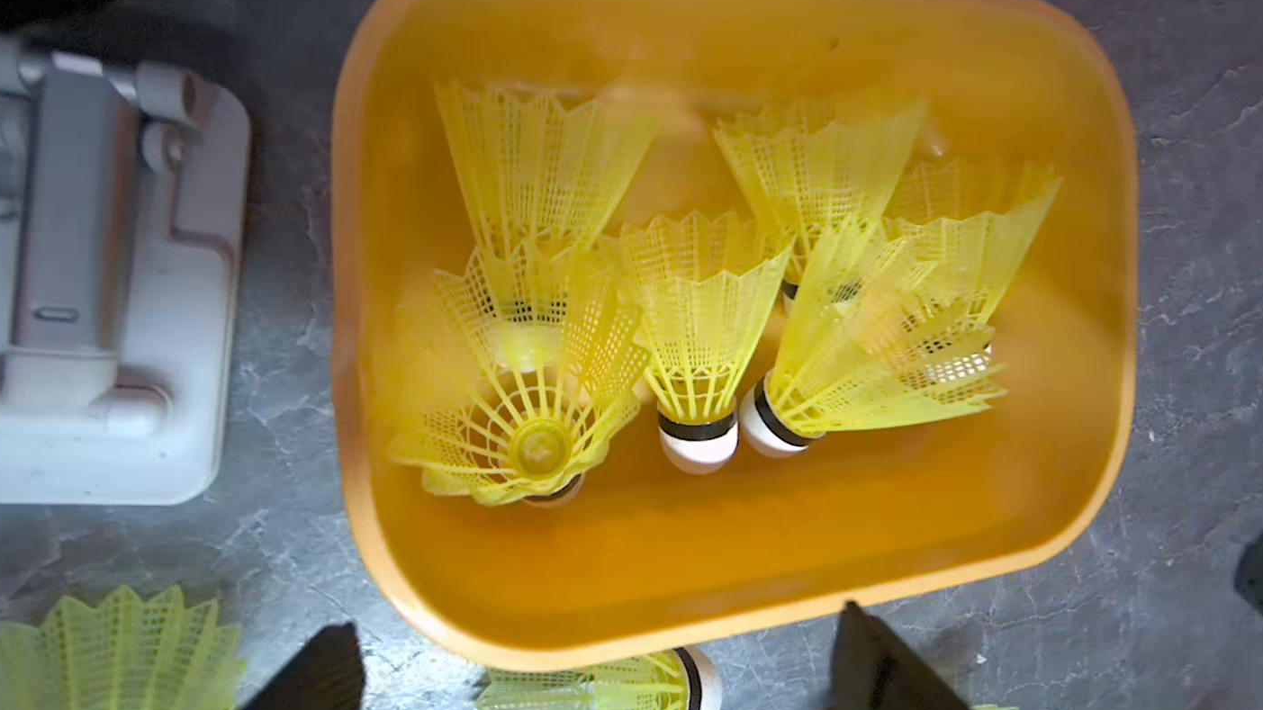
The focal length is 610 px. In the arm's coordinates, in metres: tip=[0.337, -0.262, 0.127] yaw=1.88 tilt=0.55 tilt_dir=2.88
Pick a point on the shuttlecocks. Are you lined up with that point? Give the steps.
Shuttlecocks: at (698, 325)
Where the gripper would land: (515, 504)
Gap right in the picture ≈ 0.049 m
Gap up in the picture ≈ 0.044 m
Picture right, in the arm's axes = (cos(yaw), sin(yaw)) = (cos(1.88), sin(1.88)) = (-0.304, 0.953)
Picture up, in the arm's axes = (-sin(yaw), cos(yaw)) = (-0.953, -0.304)
Move = gap right · picture right + gap up · picture up = 0.049 · (-0.304, 0.953) + 0.044 · (-0.953, -0.304) = (-0.057, 0.033) m
New position = tip + move = (0.337, -0.262) + (-0.057, 0.033) = (0.280, -0.229) m
Length of the move = √((-0.057)² + 0.033²) = 0.066 m
Lined up (within 0.02 m)? 0.066 ≥ 0.02, so no
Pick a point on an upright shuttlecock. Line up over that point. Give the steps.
Upright shuttlecock: at (532, 442)
Where the gripper would land: (515, 504)
Gap right in the picture ≈ 0.006 m
Gap up in the picture ≈ 0.013 m
Picture right, in the arm's axes = (cos(yaw), sin(yaw)) = (cos(1.88), sin(1.88)) = (-0.304, 0.953)
Picture up, in the arm's axes = (-sin(yaw), cos(yaw)) = (-0.953, -0.304)
Move = gap right · picture right + gap up · picture up = 0.006 · (-0.304, 0.953) + 0.013 · (-0.953, -0.304) = (-0.014, 0.002) m
New position = tip + move = (0.337, -0.262) + (-0.014, 0.002) = (0.323, -0.260) m
Length of the move = √((-0.014)² + 0.002²) = 0.014 m
Lined up before moving (within 0.02 m)? 0.014 < 0.02, so yes
